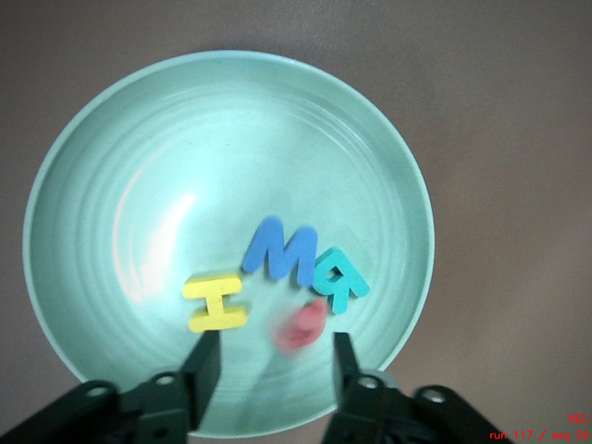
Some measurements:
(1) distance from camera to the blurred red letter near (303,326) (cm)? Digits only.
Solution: 20.9
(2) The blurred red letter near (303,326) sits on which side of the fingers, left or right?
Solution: right
